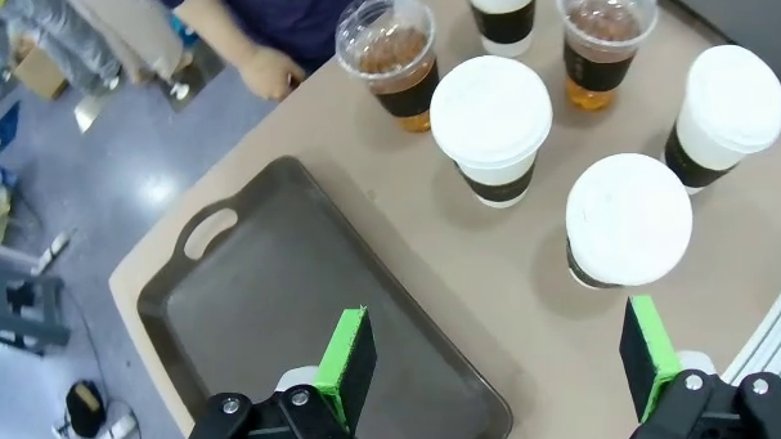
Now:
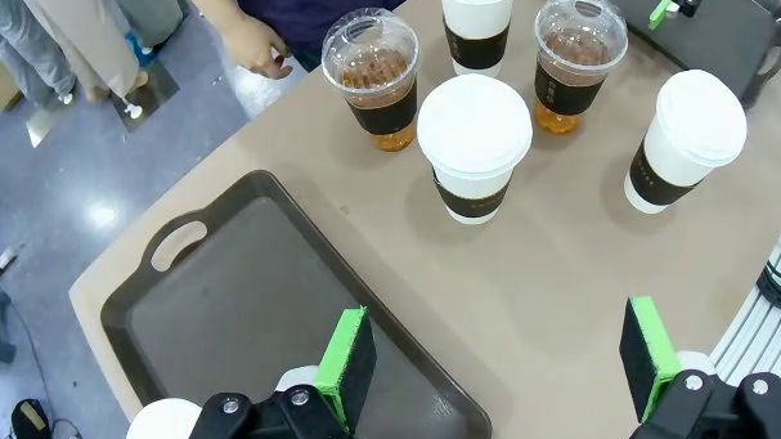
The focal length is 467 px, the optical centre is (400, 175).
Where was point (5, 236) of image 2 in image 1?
[58, 221]
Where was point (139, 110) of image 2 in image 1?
[186, 89]
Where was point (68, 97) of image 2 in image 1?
[114, 81]
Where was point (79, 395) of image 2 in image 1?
[132, 375]
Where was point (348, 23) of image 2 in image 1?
[360, 6]
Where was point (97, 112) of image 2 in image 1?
[143, 95]
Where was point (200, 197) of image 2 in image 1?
[229, 185]
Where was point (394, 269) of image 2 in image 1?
[420, 255]
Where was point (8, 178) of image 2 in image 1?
[58, 164]
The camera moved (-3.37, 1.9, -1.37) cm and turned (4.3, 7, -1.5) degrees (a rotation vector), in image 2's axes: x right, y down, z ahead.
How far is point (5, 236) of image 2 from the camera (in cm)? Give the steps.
In image 1: (58, 221)
Lens distortion: too large to triangulate
Depth by eye ~ 163.2 cm
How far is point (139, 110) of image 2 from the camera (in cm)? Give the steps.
In image 1: (186, 89)
Lens distortion: too large to triangulate
Depth by eye ~ 178.3 cm
